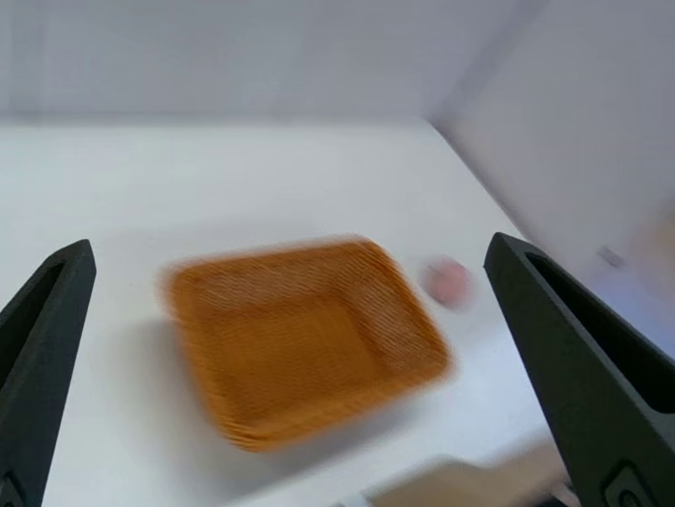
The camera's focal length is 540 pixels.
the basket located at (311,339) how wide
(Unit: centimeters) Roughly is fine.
Close to 18 cm.
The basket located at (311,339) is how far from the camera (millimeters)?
614 mm, roughly.
